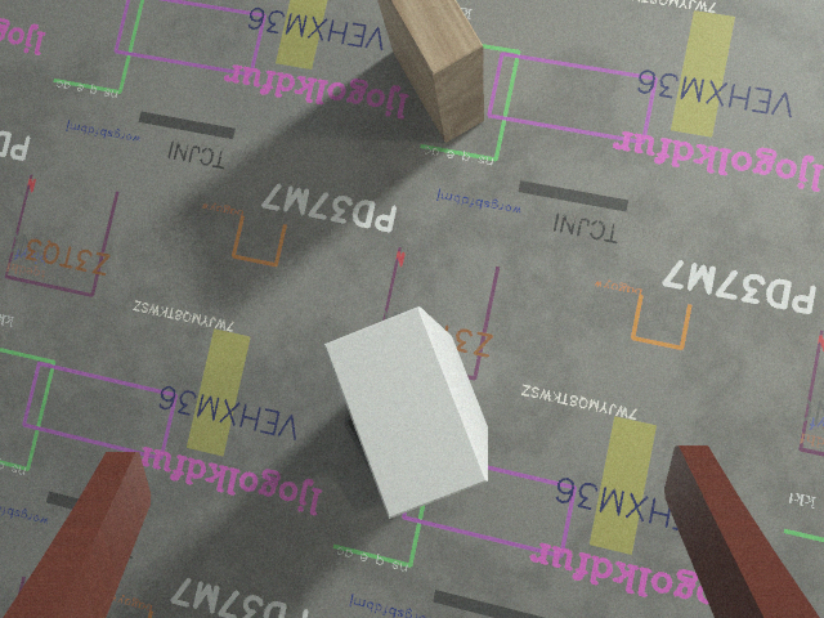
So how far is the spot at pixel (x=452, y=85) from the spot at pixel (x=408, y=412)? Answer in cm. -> 25 centimeters
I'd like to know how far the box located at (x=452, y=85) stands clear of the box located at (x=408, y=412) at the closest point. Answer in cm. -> 15 centimeters
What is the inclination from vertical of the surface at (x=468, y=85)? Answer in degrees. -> 0 deg
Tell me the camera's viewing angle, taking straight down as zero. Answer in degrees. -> 8 deg
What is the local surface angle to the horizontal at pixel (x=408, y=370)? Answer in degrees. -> 0 deg
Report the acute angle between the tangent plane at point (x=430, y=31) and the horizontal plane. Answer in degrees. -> 0 deg
